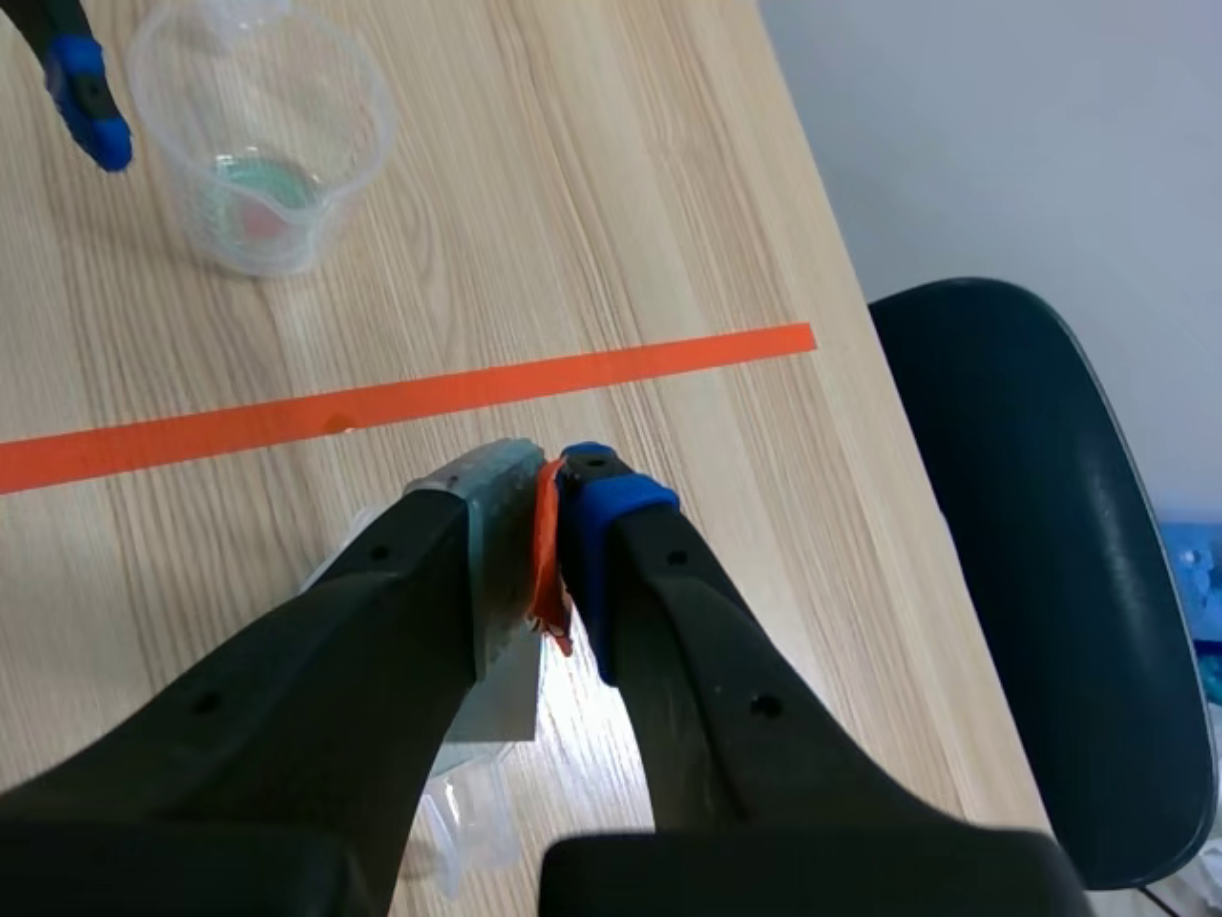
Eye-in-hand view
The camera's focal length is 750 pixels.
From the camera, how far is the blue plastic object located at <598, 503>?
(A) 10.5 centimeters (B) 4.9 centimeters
(A)
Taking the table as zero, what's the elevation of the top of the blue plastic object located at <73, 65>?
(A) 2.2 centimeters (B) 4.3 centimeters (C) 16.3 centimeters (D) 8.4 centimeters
(C)
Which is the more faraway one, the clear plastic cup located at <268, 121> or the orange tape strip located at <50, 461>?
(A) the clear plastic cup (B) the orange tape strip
(A)
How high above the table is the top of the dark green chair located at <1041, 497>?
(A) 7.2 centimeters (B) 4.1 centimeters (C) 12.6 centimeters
(A)
